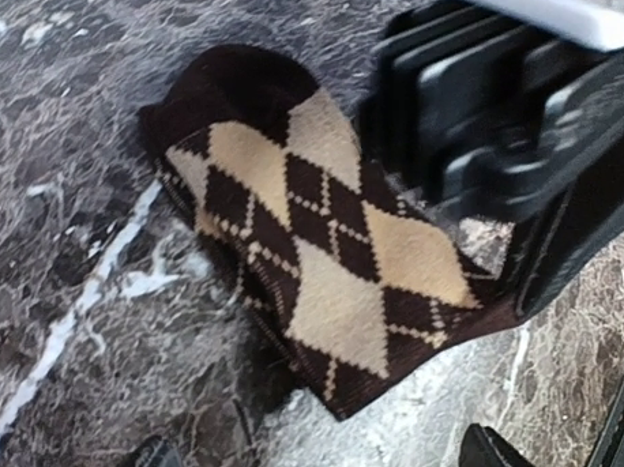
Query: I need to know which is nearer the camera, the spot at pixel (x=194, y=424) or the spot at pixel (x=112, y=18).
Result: The spot at pixel (x=194, y=424)
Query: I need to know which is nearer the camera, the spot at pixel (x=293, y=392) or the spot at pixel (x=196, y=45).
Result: The spot at pixel (x=293, y=392)
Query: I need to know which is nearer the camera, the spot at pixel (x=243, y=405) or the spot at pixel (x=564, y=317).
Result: The spot at pixel (x=243, y=405)
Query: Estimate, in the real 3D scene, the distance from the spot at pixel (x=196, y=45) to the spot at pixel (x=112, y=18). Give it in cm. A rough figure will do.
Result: Approximately 4 cm
